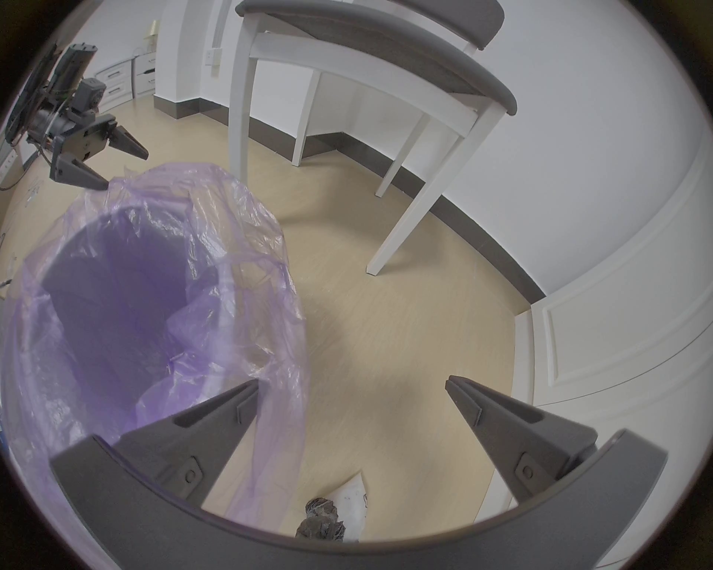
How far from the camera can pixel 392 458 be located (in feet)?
0.927

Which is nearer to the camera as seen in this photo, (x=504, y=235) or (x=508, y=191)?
(x=508, y=191)

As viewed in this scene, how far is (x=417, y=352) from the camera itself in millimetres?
416

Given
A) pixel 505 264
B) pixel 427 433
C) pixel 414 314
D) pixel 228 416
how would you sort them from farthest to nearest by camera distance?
1. pixel 505 264
2. pixel 414 314
3. pixel 427 433
4. pixel 228 416

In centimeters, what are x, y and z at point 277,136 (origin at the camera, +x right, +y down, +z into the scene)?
(-28.8, -54.3, 56.5)

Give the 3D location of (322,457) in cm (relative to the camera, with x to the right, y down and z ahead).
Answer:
(-5.5, 28.6, 25.2)

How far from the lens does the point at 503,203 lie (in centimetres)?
59.2

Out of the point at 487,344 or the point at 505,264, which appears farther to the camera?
the point at 505,264

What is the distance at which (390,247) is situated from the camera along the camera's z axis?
399 mm

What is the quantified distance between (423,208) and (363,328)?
0.262 meters

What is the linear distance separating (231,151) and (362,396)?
496 millimetres

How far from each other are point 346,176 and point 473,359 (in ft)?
2.472

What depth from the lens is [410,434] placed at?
0.317 m

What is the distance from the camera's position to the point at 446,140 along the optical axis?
1.848 ft

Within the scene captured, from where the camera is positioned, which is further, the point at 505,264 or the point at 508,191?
the point at 505,264

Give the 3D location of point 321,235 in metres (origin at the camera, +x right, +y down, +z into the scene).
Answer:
(-0.090, -0.129, 0.487)

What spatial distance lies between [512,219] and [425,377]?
69.1cm

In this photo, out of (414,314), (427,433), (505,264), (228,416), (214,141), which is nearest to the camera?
(228,416)

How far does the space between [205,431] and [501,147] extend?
874mm

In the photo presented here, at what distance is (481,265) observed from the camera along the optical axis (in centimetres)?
72.6

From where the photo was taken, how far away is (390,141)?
2.169 ft

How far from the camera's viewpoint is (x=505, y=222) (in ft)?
2.070

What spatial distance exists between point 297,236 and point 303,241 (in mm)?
20
